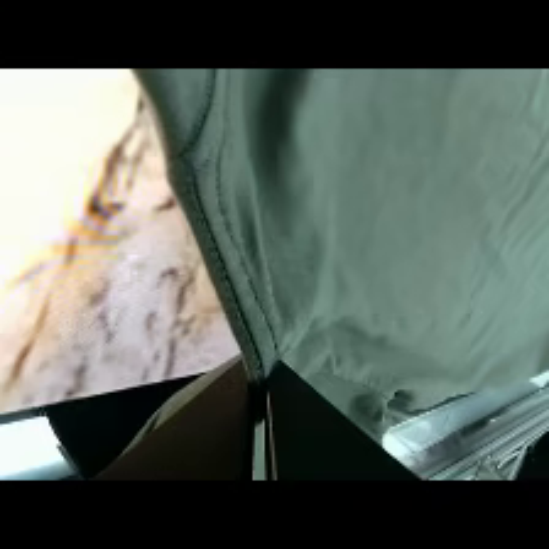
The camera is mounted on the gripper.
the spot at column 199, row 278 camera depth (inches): 11.4
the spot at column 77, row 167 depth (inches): 8.9
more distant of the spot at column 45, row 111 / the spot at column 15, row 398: spot at column 15, row 398
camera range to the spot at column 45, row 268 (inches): 9.3
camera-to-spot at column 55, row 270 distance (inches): 9.4
